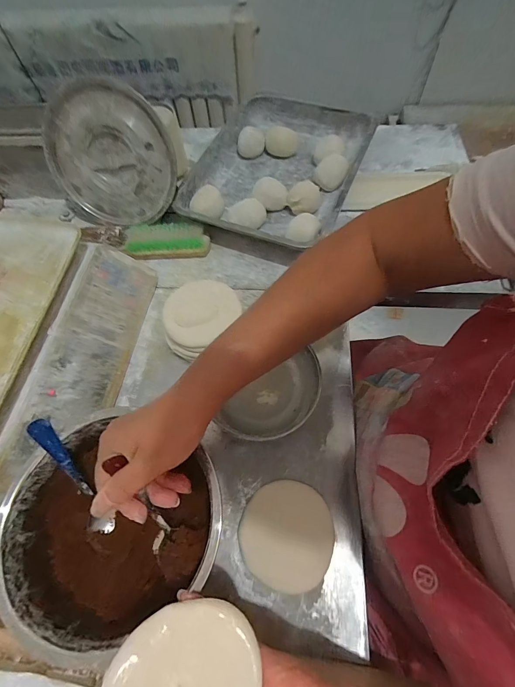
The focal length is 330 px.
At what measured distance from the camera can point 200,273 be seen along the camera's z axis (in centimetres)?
54.0

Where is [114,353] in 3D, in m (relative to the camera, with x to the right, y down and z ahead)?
(-0.196, 0.014, 0.456)

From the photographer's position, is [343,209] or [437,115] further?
[437,115]

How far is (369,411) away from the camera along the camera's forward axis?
41.7 cm

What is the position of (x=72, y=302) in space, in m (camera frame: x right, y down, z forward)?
(-0.241, -0.053, 0.434)

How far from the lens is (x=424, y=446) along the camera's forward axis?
0.30 m

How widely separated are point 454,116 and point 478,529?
5.366ft

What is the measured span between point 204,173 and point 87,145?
0.19m

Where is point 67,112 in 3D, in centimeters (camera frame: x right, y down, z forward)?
(-27.0, -32.9, 47.3)

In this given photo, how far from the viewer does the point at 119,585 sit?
33.8 cm

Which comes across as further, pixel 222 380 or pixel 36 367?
pixel 36 367

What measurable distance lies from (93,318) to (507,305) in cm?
44.8

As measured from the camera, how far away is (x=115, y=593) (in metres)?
0.33

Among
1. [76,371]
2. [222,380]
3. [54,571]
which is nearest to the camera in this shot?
[222,380]

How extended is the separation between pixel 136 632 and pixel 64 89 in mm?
624

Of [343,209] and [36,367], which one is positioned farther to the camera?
[343,209]

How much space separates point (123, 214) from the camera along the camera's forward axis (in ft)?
1.83

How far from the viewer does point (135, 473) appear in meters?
0.25

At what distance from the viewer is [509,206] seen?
0.20 metres

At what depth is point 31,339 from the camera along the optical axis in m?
0.38

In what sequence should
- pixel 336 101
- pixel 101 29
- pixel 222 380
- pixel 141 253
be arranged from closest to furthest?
pixel 222 380
pixel 141 253
pixel 101 29
pixel 336 101

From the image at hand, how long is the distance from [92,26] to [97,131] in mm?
879

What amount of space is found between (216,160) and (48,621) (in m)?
0.67
